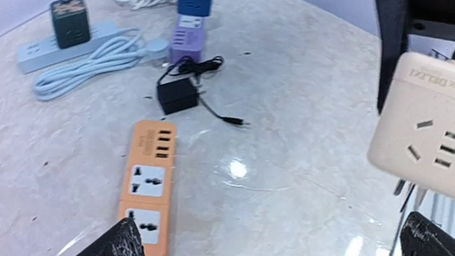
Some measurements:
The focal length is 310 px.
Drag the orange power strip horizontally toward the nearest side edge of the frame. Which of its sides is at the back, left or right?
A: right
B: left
A
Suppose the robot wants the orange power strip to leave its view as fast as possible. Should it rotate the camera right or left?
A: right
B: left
A
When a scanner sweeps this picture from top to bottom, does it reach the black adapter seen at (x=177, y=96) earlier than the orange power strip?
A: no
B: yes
B
